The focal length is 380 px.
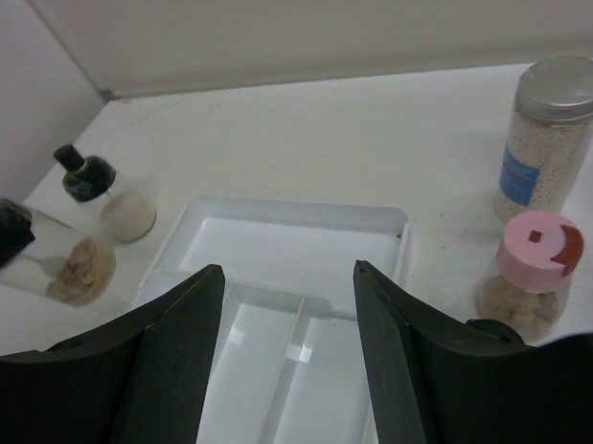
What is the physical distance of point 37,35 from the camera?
2.421 feet

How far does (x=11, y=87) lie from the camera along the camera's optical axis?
27.71 inches

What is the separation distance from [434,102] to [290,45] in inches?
10.27

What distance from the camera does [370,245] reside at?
40.1 centimetres

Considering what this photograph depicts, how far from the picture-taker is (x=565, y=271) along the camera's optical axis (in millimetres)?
234

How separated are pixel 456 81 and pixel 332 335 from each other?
0.397m

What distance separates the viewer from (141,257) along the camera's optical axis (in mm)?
491

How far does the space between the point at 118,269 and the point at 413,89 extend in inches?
18.76

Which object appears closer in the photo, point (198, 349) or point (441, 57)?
point (198, 349)

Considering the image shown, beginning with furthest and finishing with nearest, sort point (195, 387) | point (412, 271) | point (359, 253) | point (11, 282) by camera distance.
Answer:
point (359, 253) > point (412, 271) > point (11, 282) > point (195, 387)

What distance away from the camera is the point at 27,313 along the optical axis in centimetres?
48.9

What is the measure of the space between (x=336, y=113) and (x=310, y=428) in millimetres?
416

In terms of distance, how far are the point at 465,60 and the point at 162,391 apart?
23.81 inches

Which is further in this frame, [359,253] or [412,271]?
[359,253]

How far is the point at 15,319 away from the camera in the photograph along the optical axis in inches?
19.21

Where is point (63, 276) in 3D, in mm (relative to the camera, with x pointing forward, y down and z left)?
(323, 47, 200)

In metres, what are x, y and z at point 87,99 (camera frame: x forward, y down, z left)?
(0.847, -0.276, 0.471)

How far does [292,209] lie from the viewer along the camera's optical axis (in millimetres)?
430

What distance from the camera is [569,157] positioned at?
0.285 metres

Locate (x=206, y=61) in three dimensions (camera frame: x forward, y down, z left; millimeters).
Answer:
(703, -300, 168)

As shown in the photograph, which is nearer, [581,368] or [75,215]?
[581,368]

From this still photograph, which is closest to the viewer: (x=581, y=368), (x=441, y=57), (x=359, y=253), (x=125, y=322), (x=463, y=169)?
(x=581, y=368)

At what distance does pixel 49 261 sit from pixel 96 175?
0.518ft
